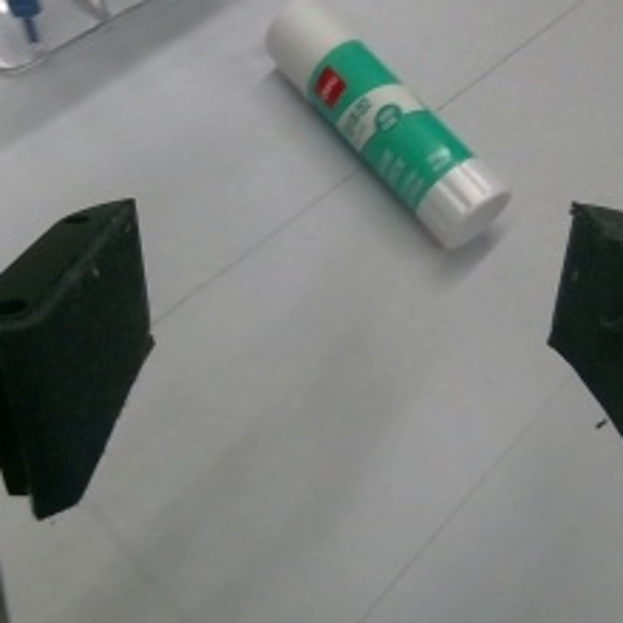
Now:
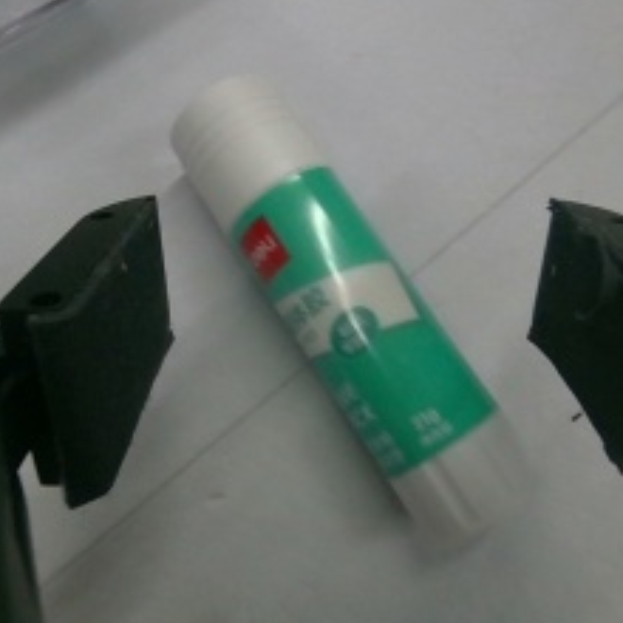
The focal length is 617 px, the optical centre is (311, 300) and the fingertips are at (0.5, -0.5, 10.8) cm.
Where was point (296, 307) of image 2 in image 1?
[352, 114]
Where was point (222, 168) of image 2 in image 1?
[300, 49]
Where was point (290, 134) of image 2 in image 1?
[340, 23]
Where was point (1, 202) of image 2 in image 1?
[158, 91]
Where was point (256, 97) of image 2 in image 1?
[318, 6]
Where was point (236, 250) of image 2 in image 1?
[310, 99]
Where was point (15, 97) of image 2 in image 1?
[160, 36]
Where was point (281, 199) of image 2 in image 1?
[339, 55]
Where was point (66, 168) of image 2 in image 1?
[196, 72]
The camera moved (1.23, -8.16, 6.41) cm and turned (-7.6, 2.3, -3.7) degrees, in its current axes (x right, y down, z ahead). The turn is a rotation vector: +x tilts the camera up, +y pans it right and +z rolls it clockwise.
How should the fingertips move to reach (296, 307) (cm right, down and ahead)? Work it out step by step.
Same point in image 1: (352, 114)
Lens distortion: small
Corrected for the turn = (352, 114) rotated by (7.6, -2.3, 3.7) degrees = (344, 23)
Shift in y = 23 - 307 = -284 px
Pixels from centre = 23 - 300 = -277 px
Depth = (focal length · move down - pixels from centre · move ahead) / shift = (617 · (-8.16) - (-277) · 6.41) / (-284) = (-5034.72 - (-1775.57)) / (-284) = -3259.15 / (-284) = 11.5 cm
Right of the camera = (x - centre x) · depth / focal length = (296 - 311) · 11.5 / 617 = -0.3 cm
Down from the camera = (y - centre y) · depth / focal length = (307 - 300) · 11.5 / 617 = 0.1 cm
Offset = (right, down, depth) - fingertips = (-0.3, 0.1, 11.5) - (0.5, -0.5, 10.8) = (-0.8, 0.6, 0.7) cm
Would the fingertips close on that exact spot? yes
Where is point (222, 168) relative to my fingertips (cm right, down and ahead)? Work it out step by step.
Same point in image 1: (300, 49)
Lens distortion: small
Corrected for the turn = (300, 49) rotated by (7.6, -2.3, 3.7) degrees = (294, -54)
Shift in y = -54 - 168 = -222 px
Pixels from centre = -54 - 300 = -354 px
Depth = (focal length · move down - pixels from centre · move ahead) / shift = (617 · (-8.16) - (-354) · 6.41) / (-222) = (-5034.72 - (-2269.14)) / (-222) = -2765.58 / (-222) = 12.5 cm
Right of the camera = (x - centre x) · depth / focal length = (222 - 311) · 12.5 / 617 = -1.8 cm
Down from the camera = (y - centre y) · depth / focal length = (168 - 300) · 12.5 / 617 = -2.7 cm
Offset = (right, down, depth) - fingertips = (-1.8, -2.7, 12.5) - (0.5, -0.5, 10.8) = (-2.3, -2.2, 1.7) cm
Would the fingertips close on that exact spot? no
